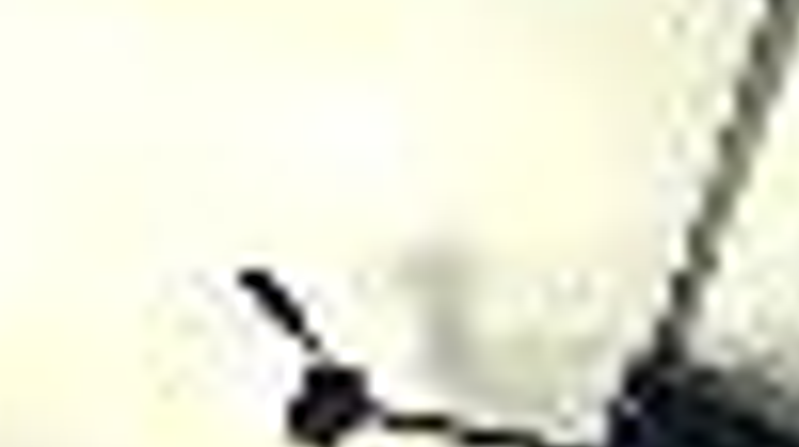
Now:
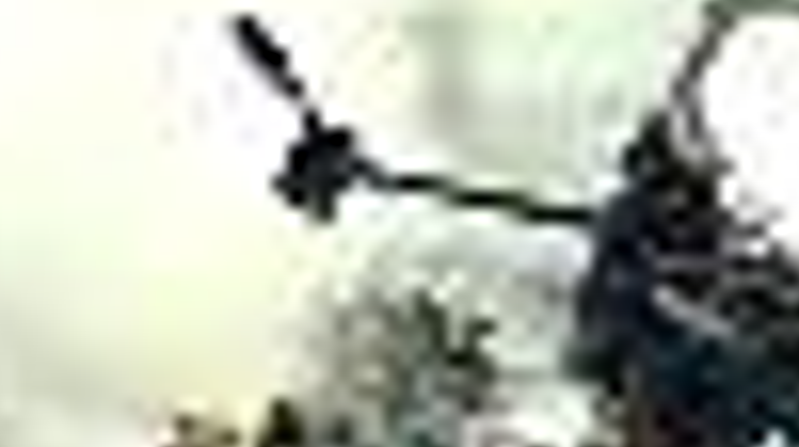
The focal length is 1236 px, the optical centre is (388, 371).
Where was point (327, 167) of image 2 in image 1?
[333, 407]
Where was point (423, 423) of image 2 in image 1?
out of view
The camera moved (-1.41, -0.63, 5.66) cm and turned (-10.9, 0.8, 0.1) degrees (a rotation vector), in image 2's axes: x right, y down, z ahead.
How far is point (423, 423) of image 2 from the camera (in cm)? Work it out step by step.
Same point in image 1: out of view, so can't triangulate
Depth ≈ 161.5 cm
